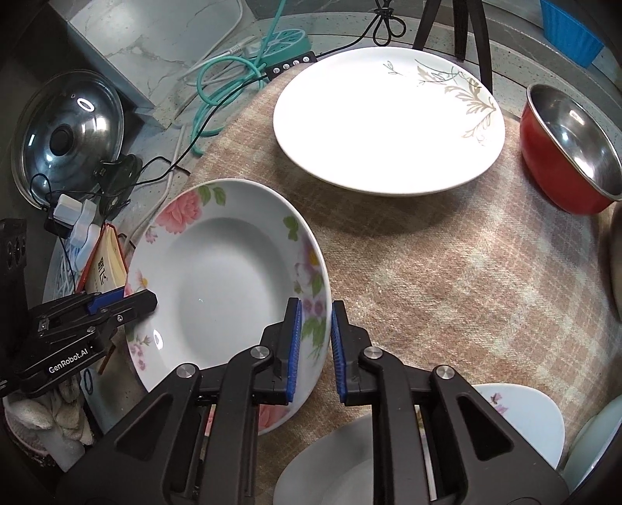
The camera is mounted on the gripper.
Where along the depth axis is the point at column 386, row 134, counting from the camera?
Answer:
169 mm
what depth is the point at column 336, row 112 at
Answer:
188 mm
Estimate how far from the lens the point at column 311, row 163 is.
Answer:
143 mm
Find the depth of the point at column 385, row 363.
Answer:
71 mm
Identify whichever of the point at column 212, row 403 and the point at column 218, row 301 lies farther from the camera.
Answer:
The point at column 218, row 301
What distance is the point at column 308, row 150 from the camera at?
Answer:
155 mm
Can you estimate how far the point at column 212, row 403 is from the point at column 386, row 134?
Answer:
198 mm
